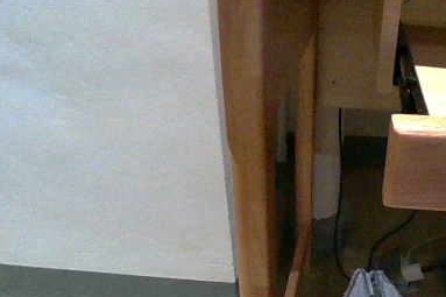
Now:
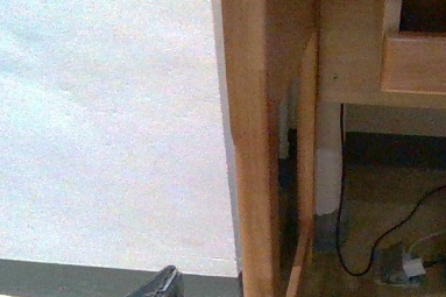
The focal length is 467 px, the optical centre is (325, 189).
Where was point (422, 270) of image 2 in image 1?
[420, 275]
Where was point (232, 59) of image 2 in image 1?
[228, 66]
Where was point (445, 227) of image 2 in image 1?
[443, 232]
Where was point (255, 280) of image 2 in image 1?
[252, 287]
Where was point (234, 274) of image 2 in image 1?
[231, 279]
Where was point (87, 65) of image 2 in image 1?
[83, 70]
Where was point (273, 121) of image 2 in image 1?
[270, 128]
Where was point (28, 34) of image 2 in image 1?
[23, 38]
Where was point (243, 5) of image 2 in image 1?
[240, 11]
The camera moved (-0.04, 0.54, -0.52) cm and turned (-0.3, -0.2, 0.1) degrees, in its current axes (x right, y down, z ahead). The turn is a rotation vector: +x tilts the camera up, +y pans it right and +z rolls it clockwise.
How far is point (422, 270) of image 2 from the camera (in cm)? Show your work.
Same point in image 1: (420, 275)
Lens distortion: small
With the camera's turn undone = (420, 275) rotated by (0.3, 0.2, -0.1) degrees = (422, 272)
Disparity in y = 272 − 270 = 2 px, too small to triangulate
Depth ≈ 111.2 cm
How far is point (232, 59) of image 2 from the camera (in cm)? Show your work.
Same point in image 1: (228, 66)
Lens distortion: small
With the camera's turn undone = (228, 66) rotated by (0.3, 0.2, -0.1) degrees = (229, 64)
Disparity in y = 64 − 59 = 5 px, too small to triangulate
Depth ≈ 40.7 cm
